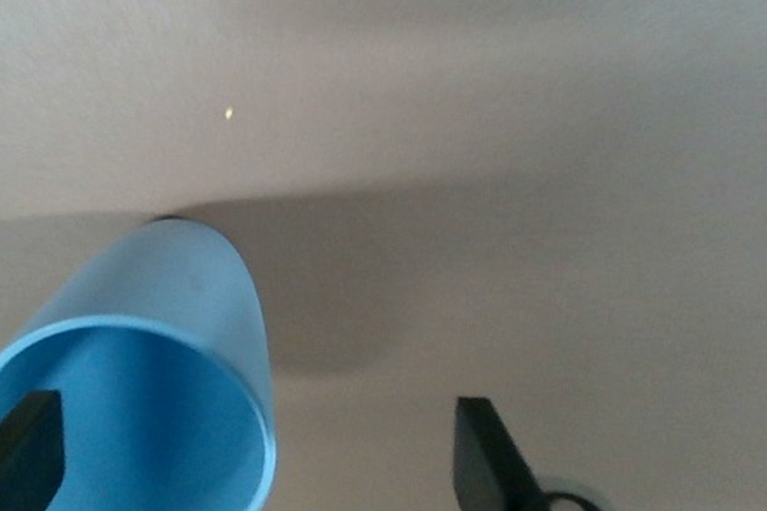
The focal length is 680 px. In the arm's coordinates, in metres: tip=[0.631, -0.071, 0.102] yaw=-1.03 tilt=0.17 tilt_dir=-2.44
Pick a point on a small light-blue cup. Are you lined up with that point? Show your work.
Small light-blue cup: at (154, 476)
Where the gripper would land: (260, 421)
Offset right in the image ~ -0.036 m
Offset up in the image ~ -0.040 m
Image right, in the arm's axes = (cos(yaw), sin(yaw)) = (cos(-1.03), sin(-1.03)) = (0.515, -0.857)
Image up, in the arm's axes = (-sin(yaw), cos(yaw)) = (0.857, 0.515)
Move = offset right * image right + offset up * image up = -0.036 * (0.515, -0.857) + (-0.040) * (0.857, 0.515) = (-0.053, 0.010) m
New position = tip + move = (0.631, -0.071) + (-0.053, 0.010) = (0.578, -0.061) m
Length of the move = sqrt((-0.053)**2 + 0.010**2) = 0.054 m
Lined up (within 0.02 m)? 0.054 >= 0.02, so no
